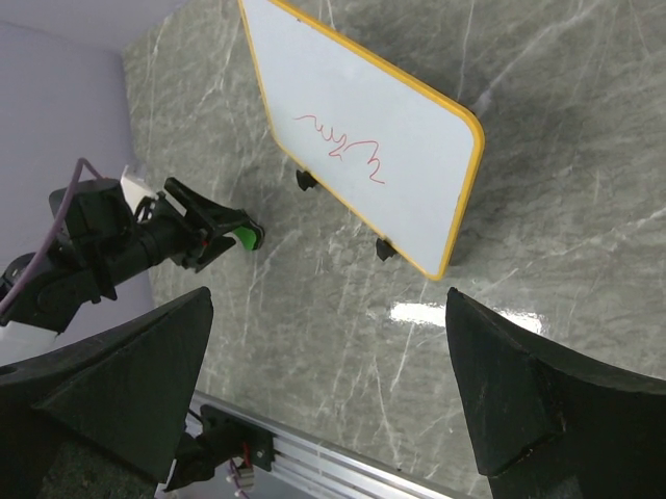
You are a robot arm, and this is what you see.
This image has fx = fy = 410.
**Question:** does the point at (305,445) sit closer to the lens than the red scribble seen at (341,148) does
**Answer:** No

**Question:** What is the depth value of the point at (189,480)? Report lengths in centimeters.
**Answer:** 62.8 cm, roughly.

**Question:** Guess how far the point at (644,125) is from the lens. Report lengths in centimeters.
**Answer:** It's 32.4 cm away.

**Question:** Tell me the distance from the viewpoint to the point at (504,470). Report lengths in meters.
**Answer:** That's 0.094 m.

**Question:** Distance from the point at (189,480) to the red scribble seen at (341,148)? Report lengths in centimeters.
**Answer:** They're about 56.2 cm apart.

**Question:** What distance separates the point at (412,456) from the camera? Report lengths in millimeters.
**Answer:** Its depth is about 505 mm.

